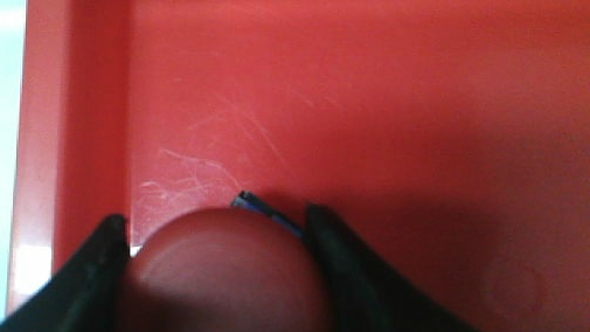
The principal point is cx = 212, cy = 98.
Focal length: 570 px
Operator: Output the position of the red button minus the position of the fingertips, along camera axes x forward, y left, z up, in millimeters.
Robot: (-27, 1, 0)
